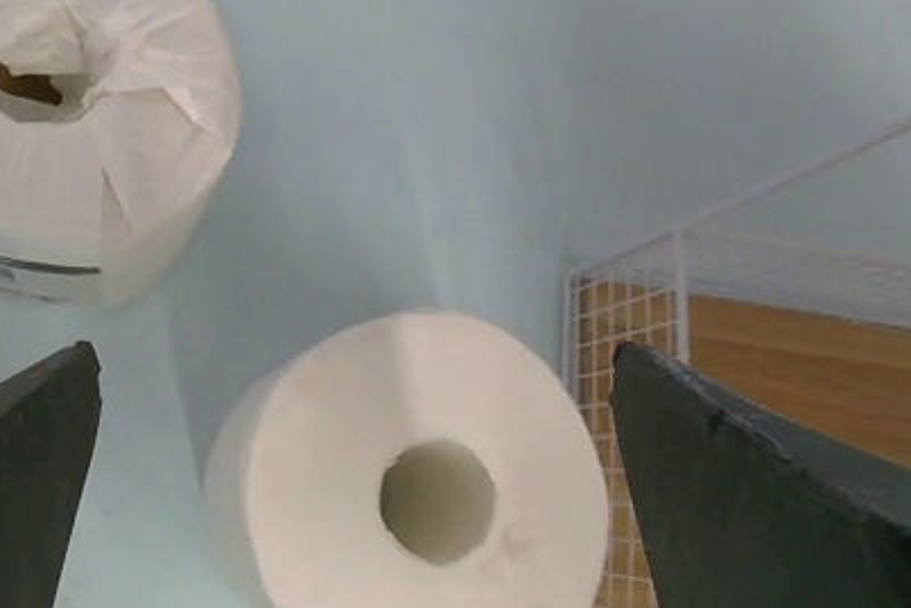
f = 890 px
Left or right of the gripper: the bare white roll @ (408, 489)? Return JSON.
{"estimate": "right"}
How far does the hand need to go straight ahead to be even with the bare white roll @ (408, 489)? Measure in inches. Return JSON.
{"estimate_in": 1.4}
